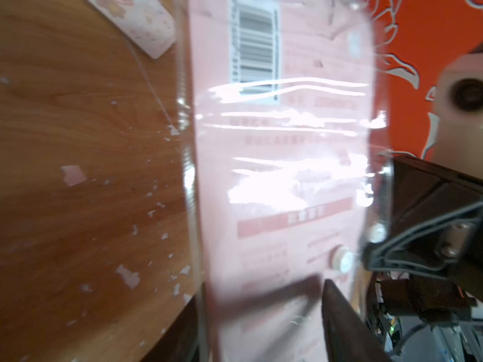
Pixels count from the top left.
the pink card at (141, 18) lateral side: Left.
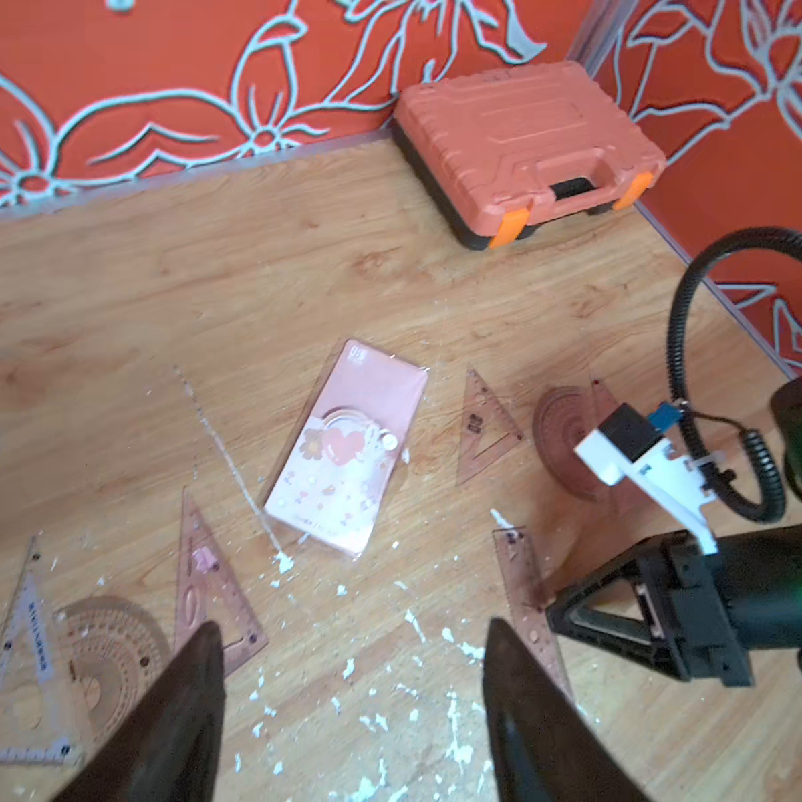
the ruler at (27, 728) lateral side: Left.
